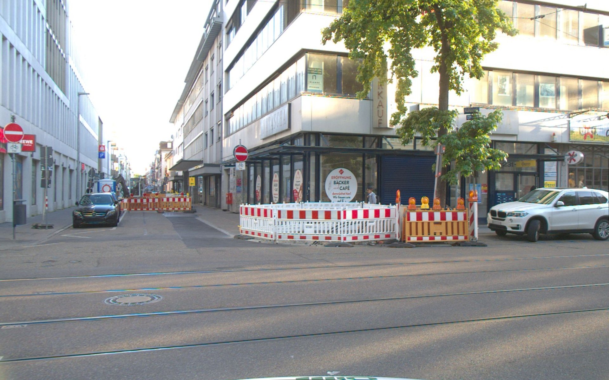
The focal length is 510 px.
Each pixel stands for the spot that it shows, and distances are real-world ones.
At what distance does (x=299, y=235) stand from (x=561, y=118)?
15.0m

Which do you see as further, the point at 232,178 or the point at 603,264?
the point at 232,178

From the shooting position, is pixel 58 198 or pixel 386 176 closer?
pixel 386 176

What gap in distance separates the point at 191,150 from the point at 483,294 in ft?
198

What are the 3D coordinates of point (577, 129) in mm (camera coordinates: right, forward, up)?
(12487, 23863, 2535)

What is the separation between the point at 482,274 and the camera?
31.3 feet

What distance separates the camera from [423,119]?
17.1m

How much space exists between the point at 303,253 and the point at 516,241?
8.01 m

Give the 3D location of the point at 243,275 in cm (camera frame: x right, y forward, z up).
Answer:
(-119, 924, -153)

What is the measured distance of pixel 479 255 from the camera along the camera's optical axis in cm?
1241

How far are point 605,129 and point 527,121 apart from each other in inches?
178

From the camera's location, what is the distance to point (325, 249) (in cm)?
1412

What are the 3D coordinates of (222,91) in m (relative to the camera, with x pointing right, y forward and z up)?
(-6.58, 38.58, 6.89)

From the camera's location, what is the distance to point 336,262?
11.2m

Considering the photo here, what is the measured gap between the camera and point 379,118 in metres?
20.5

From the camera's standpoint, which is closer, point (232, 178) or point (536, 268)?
point (536, 268)

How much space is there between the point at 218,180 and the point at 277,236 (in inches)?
953

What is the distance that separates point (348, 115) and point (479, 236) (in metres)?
6.72

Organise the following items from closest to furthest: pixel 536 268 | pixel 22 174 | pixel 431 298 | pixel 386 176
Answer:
pixel 431 298, pixel 536 268, pixel 386 176, pixel 22 174

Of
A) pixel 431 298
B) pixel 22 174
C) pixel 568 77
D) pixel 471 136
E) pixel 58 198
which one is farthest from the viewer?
pixel 58 198

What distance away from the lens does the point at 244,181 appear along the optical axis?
3298 centimetres

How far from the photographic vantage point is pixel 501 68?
900 inches

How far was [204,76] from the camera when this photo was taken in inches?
1993
